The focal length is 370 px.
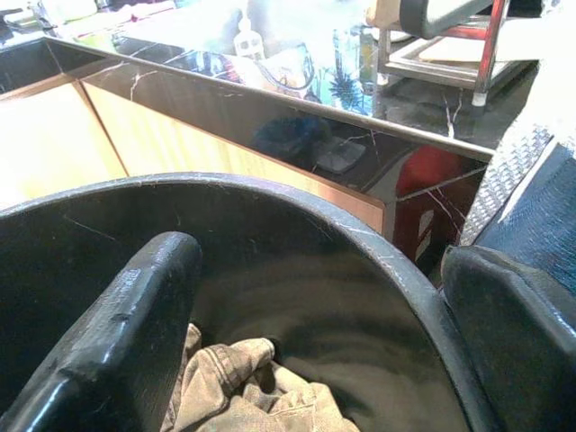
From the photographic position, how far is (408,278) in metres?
0.117

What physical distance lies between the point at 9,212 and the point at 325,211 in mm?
174

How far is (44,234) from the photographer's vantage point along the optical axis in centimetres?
21.2

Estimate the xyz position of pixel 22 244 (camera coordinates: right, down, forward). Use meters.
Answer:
(-0.155, 0.017, 0.210)

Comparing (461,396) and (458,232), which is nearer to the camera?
(461,396)

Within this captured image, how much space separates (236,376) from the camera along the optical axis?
0.222 m

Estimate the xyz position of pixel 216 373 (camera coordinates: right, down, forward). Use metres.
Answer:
(-0.044, 0.095, 0.219)

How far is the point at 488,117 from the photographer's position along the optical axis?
31.1 cm

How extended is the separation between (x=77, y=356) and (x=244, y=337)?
0.206 metres

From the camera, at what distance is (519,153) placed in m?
0.233

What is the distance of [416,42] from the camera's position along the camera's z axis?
39.0cm

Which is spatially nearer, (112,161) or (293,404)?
(293,404)

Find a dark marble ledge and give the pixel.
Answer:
[273,96]

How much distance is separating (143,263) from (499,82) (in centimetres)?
35.8

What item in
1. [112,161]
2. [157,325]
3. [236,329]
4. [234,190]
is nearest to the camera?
[157,325]

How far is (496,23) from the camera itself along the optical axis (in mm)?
283

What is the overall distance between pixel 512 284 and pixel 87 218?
21.2 cm

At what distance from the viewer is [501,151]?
0.806 feet

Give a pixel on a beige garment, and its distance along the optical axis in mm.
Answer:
(243, 386), 229 mm
